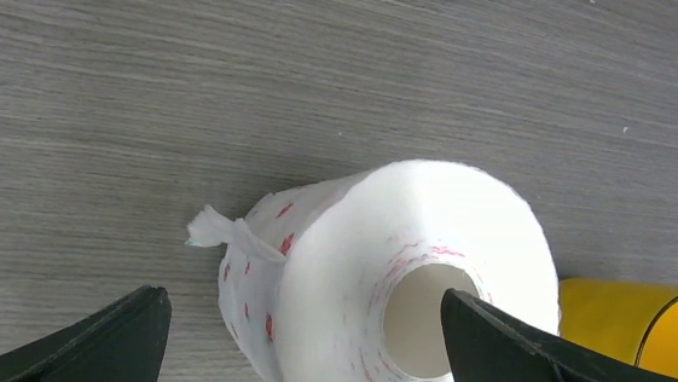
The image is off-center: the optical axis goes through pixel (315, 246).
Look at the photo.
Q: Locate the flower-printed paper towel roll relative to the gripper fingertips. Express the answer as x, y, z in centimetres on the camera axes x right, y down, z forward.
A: (1.1, -1.1, -0.5)
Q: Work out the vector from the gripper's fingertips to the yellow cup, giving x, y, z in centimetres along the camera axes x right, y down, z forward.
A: (16.6, 2.1, 8.4)
